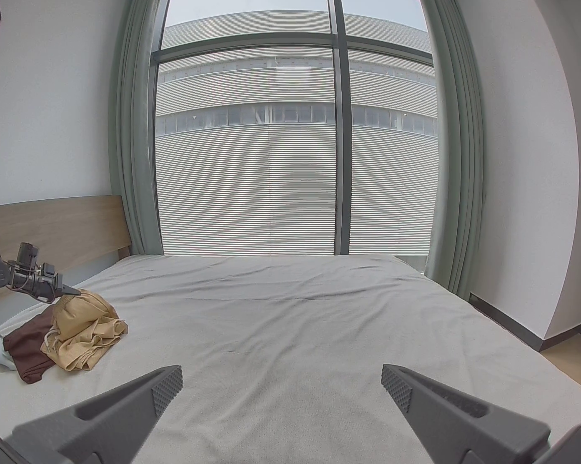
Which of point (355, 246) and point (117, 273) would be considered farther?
point (355, 246)

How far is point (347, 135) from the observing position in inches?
55.42

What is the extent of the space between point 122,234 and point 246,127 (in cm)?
120.4

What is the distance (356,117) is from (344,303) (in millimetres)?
1293

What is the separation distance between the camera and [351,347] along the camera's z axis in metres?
0.51

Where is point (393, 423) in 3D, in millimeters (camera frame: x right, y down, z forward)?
(191, 333, 274)

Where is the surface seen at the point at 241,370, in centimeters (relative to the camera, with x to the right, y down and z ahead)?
(-11.3, 31.9, 42.8)

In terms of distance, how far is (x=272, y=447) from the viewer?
24.5 centimetres

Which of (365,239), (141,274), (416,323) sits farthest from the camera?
(365,239)

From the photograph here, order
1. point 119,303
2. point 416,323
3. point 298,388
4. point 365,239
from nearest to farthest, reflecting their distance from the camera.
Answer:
point 298,388, point 416,323, point 119,303, point 365,239

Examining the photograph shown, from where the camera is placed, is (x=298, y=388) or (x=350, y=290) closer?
(x=298, y=388)

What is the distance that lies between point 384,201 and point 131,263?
1.82 meters

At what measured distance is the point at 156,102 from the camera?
1.44 meters

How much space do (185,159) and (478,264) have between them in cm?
237.0

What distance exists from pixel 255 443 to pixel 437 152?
1.94 m

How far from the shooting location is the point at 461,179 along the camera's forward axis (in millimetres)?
1341

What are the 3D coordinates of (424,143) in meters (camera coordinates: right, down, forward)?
(1.003, -0.685, 1.436)

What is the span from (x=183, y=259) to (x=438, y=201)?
72.64 inches

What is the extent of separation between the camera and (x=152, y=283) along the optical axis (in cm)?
92.1

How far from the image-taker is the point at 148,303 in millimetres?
723

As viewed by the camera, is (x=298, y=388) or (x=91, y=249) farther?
(x=91, y=249)

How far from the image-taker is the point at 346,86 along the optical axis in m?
1.36

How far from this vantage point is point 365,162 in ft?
4.80
